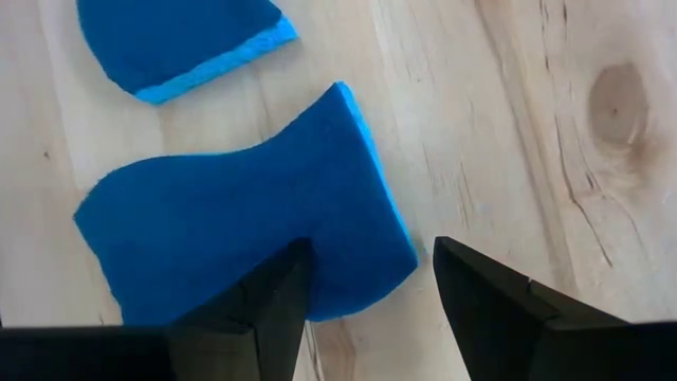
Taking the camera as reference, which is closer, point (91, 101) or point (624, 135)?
point (624, 135)

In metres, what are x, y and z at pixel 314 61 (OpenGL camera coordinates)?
(-0.011, 0.045, -0.121)

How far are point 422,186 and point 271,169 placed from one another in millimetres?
50

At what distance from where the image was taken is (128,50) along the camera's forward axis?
0.386 ft

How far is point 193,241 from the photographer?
11.4cm

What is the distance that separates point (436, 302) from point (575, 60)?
0.291ft

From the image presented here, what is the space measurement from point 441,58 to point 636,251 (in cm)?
8.5

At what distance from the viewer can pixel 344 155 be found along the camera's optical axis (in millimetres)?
106

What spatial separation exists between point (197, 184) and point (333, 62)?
0.062 metres

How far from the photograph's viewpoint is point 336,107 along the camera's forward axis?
0.107 meters

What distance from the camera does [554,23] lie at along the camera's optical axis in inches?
4.21

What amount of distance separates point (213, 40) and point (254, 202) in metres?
0.056

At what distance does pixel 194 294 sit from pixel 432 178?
89 mm

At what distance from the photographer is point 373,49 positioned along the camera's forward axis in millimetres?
117

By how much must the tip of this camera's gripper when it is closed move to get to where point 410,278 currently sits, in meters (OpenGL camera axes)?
(0.012, -0.011, -0.007)

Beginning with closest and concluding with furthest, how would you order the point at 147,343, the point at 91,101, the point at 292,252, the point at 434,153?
the point at 147,343 → the point at 292,252 → the point at 434,153 → the point at 91,101

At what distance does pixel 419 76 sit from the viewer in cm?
11.5

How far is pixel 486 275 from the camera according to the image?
77 mm

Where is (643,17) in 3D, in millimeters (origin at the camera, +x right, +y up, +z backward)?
(90, 52, -103)

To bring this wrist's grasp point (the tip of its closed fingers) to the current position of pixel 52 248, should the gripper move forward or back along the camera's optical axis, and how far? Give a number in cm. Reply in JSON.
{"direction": "forward", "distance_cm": 3.2}

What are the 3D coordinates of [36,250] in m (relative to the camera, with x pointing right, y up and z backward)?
(-0.130, -0.025, -0.143)

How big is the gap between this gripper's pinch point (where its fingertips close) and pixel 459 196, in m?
0.032

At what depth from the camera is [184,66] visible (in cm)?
11.6

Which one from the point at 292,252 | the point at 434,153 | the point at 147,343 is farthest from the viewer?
the point at 434,153

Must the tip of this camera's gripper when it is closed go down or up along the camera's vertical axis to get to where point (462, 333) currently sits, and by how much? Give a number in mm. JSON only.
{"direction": "down", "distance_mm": 18}

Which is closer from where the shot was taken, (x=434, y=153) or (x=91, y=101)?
(x=434, y=153)
